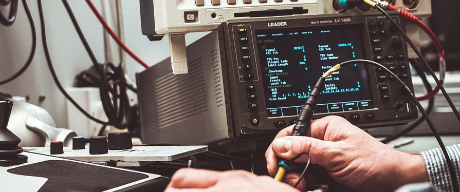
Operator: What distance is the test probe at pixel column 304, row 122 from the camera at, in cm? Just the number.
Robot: 67.7
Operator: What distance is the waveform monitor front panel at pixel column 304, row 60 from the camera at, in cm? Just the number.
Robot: 78.0
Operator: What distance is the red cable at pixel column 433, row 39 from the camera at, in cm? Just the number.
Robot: 86.7
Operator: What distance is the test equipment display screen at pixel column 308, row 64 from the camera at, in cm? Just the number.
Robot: 78.0
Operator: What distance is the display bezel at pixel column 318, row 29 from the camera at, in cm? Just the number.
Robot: 78.9
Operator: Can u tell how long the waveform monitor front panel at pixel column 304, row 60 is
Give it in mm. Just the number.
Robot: 197
